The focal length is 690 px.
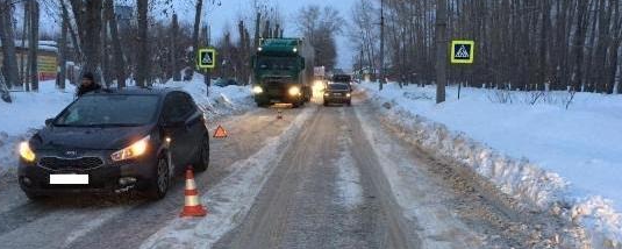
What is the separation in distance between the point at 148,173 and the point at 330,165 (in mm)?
4483

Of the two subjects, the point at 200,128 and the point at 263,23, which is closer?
the point at 200,128

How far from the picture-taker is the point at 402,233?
6.95 m

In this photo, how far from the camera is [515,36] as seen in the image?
45325 mm

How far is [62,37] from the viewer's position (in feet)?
140

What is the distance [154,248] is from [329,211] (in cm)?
248

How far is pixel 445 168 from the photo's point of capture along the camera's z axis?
38.5ft

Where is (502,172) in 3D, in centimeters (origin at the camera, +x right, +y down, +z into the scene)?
(285, 72, 1024)

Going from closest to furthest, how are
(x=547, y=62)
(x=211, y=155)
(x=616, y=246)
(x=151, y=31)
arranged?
1. (x=616, y=246)
2. (x=211, y=155)
3. (x=547, y=62)
4. (x=151, y=31)

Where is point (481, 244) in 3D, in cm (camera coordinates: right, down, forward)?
(160, 112, 643)

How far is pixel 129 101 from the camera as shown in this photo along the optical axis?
9.73 meters

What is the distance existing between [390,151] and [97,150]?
25.1ft

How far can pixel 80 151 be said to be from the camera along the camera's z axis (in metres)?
8.00

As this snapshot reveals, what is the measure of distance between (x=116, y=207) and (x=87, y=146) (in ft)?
2.66

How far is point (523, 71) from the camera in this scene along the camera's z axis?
43.1 metres

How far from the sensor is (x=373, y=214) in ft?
25.9

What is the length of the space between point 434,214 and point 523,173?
2410 mm

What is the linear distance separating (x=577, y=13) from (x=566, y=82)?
4.38m

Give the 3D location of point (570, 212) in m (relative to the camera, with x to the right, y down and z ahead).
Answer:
(2.74, 0.93, 7.28)

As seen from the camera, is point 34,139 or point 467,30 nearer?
point 34,139

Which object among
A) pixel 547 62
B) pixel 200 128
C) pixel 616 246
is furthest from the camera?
pixel 547 62

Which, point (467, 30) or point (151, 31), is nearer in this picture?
point (467, 30)

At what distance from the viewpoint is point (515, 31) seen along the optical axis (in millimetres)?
45355
